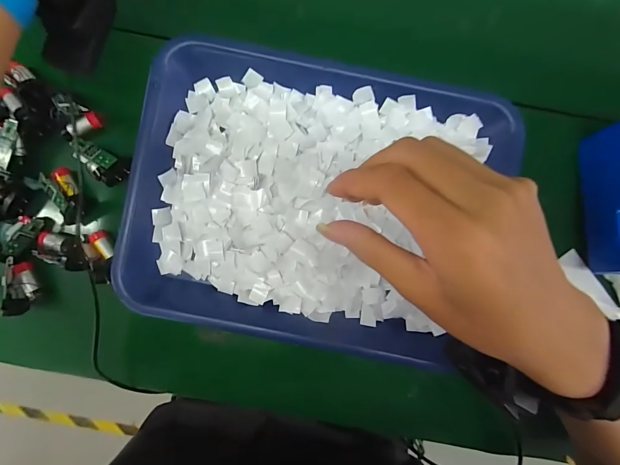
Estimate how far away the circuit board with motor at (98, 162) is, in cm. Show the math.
Edge pixels: (73, 153), (128, 176)
True span ≈ 5.6 cm
Span in the image = √((128 - 73)² + (176 - 153)²) = 60 px
Focal length ≈ 320 px
Depth = focal length · true span / span in the image = 320 · 5.6 / 60 = 29.9 cm
